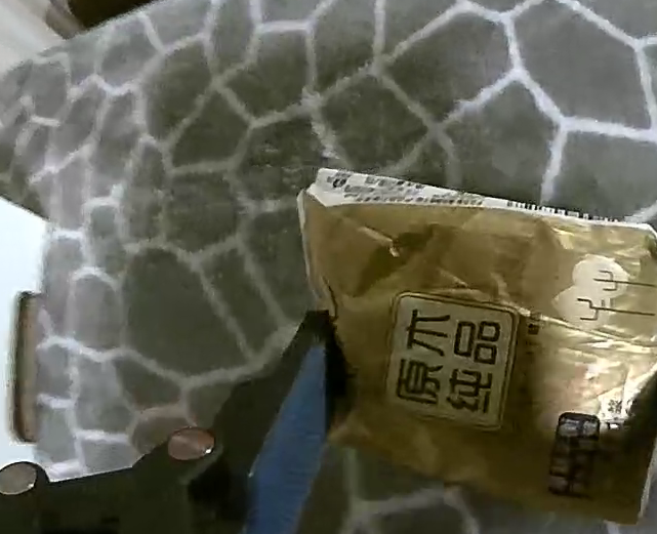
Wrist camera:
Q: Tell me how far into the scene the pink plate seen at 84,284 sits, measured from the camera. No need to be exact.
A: no pink plate in view
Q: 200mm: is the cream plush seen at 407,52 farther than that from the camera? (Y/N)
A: no cream plush in this image
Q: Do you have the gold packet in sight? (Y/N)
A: Y
